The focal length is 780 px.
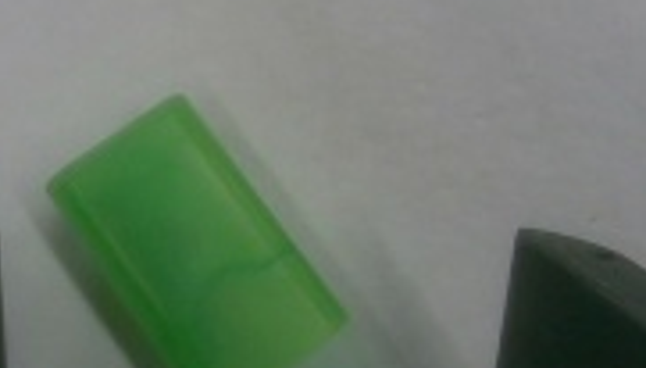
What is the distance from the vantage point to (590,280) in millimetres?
86

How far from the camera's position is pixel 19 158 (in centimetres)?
11.7

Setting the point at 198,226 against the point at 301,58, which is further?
the point at 301,58

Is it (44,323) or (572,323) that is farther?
(44,323)

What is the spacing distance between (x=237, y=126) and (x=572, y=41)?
60 millimetres

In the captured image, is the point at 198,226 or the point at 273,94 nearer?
the point at 198,226

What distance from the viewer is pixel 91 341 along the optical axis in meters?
0.113

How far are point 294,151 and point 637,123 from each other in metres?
0.059

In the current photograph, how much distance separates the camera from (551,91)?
0.140m

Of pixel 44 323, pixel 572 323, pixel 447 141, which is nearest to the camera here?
pixel 572 323

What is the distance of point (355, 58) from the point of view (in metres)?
0.133

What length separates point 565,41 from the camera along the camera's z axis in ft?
0.470

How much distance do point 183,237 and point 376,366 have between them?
0.102 ft

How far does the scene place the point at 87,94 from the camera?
12.1cm

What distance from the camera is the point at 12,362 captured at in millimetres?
110

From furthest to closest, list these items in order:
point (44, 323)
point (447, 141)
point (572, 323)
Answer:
point (447, 141)
point (44, 323)
point (572, 323)

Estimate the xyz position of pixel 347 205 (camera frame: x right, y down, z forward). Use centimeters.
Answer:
(0.4, 0.4, 12.7)

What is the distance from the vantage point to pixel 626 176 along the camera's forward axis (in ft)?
0.459

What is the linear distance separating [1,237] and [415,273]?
65mm

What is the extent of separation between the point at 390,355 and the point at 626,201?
48mm

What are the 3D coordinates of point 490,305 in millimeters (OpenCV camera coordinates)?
(26, 19, 129)

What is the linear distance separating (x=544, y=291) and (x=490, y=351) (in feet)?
0.125

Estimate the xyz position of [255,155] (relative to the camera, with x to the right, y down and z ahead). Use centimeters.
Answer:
(-1.1, -0.5, 12.6)
